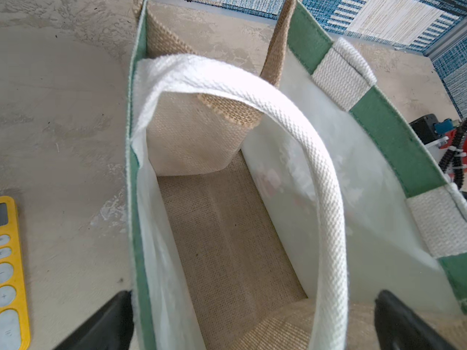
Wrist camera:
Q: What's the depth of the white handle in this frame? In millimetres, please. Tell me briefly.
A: Maybe 107 millimetres.
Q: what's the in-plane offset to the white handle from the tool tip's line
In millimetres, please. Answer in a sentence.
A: Jog 28 millimetres to the left and 71 millimetres up.
